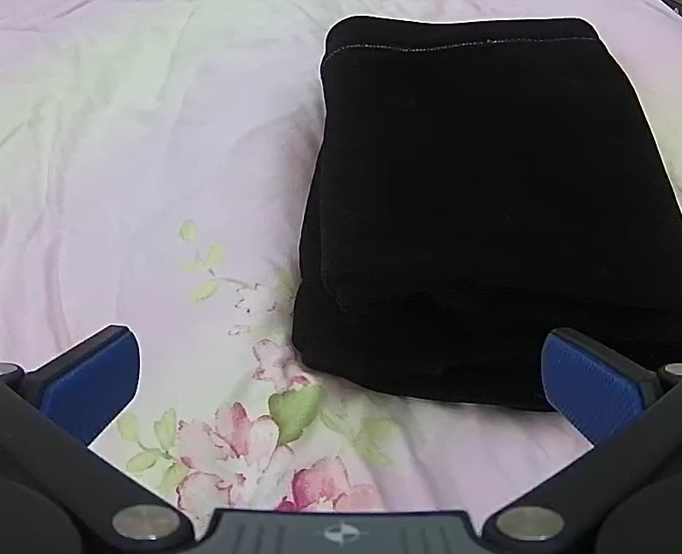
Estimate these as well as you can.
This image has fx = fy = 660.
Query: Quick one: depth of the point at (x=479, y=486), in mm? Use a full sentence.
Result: In camera coordinates, the point at (x=479, y=486) has a depth of 352 millimeters.
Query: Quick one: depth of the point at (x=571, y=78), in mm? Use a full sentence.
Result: In camera coordinates, the point at (x=571, y=78) has a depth of 471 millimeters.
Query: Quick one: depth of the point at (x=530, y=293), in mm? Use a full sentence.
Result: In camera coordinates, the point at (x=530, y=293) has a depth of 391 millimeters.
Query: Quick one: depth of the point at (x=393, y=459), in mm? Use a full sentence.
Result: In camera coordinates, the point at (x=393, y=459) has a depth of 366 millimeters.
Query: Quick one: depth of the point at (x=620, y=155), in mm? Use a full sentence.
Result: In camera coordinates, the point at (x=620, y=155) has a depth of 435 millimeters.
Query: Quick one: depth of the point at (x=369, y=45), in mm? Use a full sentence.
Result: In camera coordinates, the point at (x=369, y=45) has a depth of 504 millimeters.
